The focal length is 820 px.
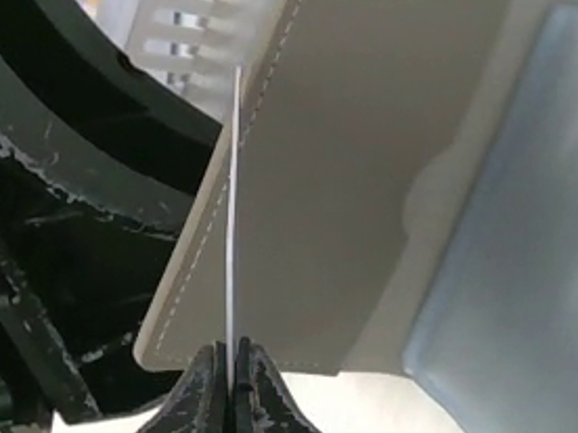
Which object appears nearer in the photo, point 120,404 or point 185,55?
point 120,404

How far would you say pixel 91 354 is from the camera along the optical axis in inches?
7.47

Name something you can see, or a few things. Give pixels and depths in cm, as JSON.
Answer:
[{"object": "card holder", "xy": [365, 141], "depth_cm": 17.4}, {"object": "credit card", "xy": [231, 210], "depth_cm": 16.2}]

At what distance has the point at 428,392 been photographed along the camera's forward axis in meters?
0.21

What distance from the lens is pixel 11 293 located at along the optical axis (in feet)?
0.56

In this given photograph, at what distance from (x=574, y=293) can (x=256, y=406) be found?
0.300 feet

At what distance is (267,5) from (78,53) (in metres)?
0.09

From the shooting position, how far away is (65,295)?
0.18m

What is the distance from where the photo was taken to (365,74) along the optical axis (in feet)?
0.54

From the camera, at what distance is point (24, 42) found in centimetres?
18.3

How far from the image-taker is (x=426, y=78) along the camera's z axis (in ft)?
0.57

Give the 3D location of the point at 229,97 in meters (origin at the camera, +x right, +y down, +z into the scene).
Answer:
(-0.019, -0.038, 0.264)

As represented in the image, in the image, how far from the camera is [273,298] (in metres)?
0.18

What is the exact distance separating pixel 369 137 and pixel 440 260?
0.140 feet

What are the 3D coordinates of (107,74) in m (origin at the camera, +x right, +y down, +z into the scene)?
(-0.042, -0.033, 0.191)

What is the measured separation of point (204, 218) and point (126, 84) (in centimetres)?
5.1

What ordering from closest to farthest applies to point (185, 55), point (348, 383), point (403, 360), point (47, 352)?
point (47, 352)
point (403, 360)
point (348, 383)
point (185, 55)
